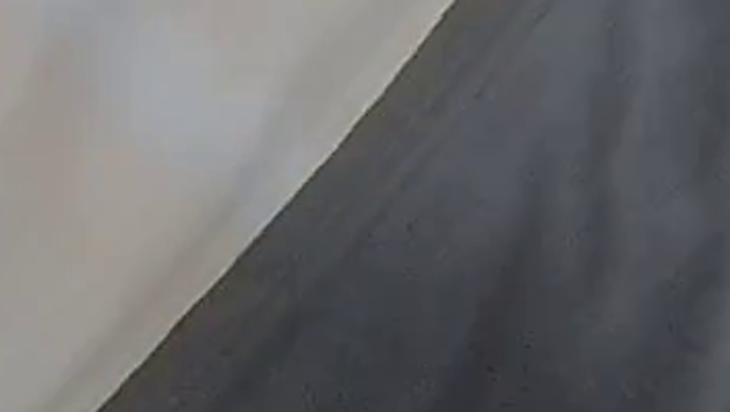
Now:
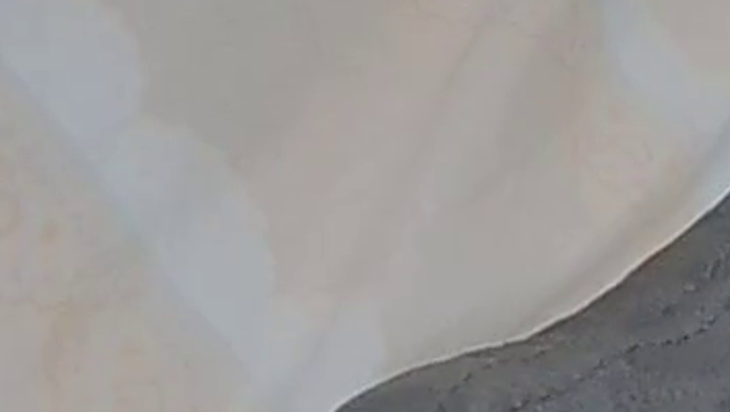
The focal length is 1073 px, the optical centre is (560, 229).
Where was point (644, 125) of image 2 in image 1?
[164, 156]
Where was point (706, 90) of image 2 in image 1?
[245, 90]
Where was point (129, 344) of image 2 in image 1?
out of view
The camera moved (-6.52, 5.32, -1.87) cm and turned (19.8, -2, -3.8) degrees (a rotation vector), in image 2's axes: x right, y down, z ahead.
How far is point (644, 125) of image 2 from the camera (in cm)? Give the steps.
Match in image 1: (164, 156)
Lens distortion: too large to triangulate
Depth by eye ~ 16.4 cm
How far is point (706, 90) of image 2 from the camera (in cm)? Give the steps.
Match in image 1: (245, 90)
Lens distortion: too large to triangulate
Depth by eye ~ 17.3 cm
